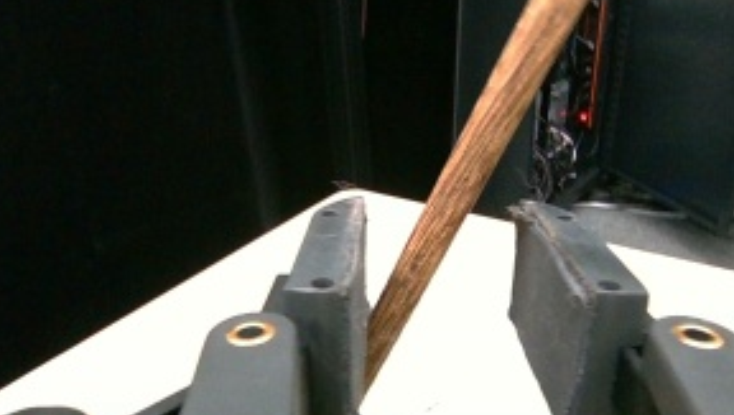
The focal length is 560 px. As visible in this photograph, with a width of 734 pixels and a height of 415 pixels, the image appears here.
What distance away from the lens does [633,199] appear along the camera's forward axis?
1.964m

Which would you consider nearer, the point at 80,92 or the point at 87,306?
the point at 80,92

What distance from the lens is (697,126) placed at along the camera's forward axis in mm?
1507

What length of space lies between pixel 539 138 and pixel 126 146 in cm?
113.8

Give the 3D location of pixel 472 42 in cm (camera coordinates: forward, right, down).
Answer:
(139.8, 26.9, -41.6)

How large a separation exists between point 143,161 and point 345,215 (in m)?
1.174

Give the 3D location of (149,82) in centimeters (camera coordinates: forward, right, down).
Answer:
(114.6, -43.6, -25.0)

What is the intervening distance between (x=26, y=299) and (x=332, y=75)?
0.843m

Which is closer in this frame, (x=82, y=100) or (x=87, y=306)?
(x=82, y=100)

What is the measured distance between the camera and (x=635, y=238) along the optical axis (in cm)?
172.2

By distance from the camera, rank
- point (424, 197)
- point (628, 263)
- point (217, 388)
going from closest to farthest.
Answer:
point (217, 388) < point (628, 263) < point (424, 197)

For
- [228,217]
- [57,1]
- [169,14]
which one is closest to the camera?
[57,1]

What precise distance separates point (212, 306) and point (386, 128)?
3.634ft

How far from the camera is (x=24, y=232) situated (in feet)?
3.424

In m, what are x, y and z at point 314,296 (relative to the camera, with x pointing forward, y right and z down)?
(0.075, -0.007, 0.012)

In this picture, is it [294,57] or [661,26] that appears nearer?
[294,57]

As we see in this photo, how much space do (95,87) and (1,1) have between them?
194 mm

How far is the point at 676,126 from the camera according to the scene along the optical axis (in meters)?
1.586

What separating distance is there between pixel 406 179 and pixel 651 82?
32.45 inches

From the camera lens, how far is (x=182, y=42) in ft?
3.847

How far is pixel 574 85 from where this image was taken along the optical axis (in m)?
1.846

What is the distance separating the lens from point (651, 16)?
63.89 inches

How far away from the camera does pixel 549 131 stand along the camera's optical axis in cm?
174.9
